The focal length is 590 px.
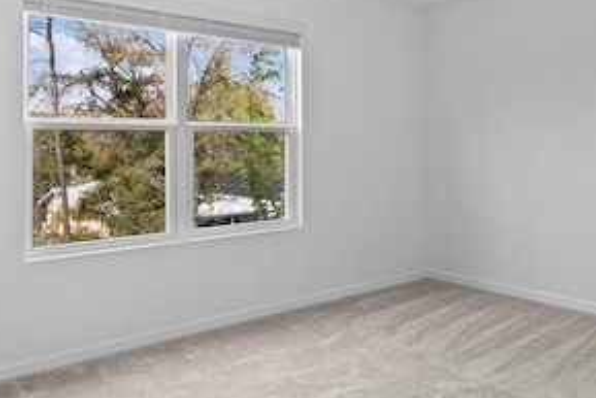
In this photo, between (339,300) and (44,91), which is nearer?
(44,91)

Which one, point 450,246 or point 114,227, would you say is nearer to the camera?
point 114,227

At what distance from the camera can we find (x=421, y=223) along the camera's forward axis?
516 cm

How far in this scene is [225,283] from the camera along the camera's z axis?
4.03m

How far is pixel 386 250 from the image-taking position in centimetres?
492

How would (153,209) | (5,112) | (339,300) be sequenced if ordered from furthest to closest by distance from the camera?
(339,300)
(153,209)
(5,112)

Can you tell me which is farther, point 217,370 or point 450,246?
point 450,246

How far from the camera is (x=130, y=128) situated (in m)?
3.64

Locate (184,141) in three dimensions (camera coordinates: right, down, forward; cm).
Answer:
(-70, -38, 384)

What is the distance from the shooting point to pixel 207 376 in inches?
125

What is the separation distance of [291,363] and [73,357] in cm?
119

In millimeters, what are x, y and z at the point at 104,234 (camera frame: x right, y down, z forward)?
(-1109, 192, 3634)

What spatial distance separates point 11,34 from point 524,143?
3.44 m

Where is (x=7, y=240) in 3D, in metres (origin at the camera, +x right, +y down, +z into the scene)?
(-1.47, 0.20, 3.25)

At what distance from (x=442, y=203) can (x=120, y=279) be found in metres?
2.73

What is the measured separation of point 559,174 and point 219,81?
99.0 inches

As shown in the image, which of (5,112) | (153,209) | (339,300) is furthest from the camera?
(339,300)

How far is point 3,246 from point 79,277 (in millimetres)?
423

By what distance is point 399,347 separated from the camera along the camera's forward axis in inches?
137

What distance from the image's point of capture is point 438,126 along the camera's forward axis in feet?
16.6

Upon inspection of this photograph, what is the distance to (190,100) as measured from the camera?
391cm

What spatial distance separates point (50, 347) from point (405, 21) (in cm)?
356

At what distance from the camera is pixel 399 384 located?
296cm
